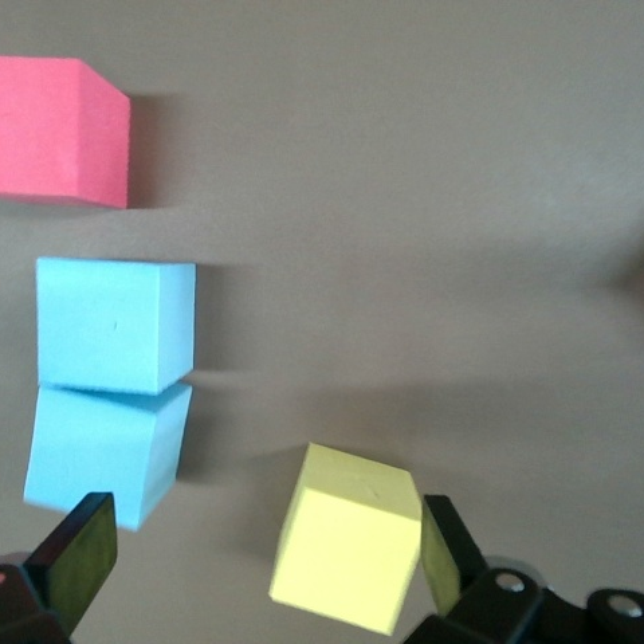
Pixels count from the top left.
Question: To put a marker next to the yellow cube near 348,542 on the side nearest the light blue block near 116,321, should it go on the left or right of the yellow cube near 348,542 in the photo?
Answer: left

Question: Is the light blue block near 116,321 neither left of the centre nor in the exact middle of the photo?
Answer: no

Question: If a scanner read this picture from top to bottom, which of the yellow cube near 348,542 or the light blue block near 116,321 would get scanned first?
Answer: the light blue block

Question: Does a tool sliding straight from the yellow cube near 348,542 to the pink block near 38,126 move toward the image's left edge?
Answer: yes

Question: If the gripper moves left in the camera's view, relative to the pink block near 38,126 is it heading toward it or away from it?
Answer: toward it

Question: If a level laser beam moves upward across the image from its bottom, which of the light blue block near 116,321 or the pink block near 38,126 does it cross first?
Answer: the light blue block

